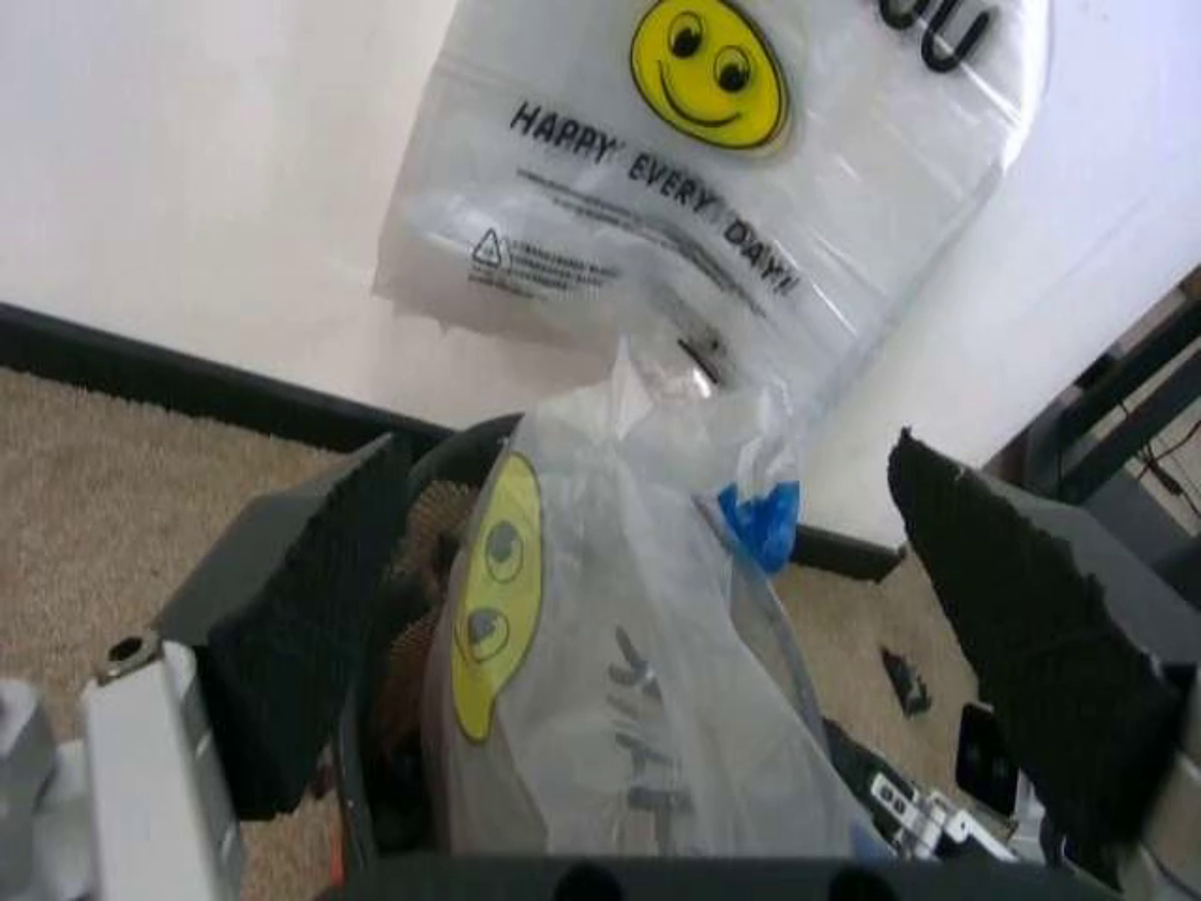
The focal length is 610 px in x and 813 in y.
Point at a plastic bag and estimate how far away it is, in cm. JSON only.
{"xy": [732, 179], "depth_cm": 40.4}
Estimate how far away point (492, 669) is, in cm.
25.1
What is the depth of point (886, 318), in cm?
39.8
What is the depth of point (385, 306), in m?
0.484
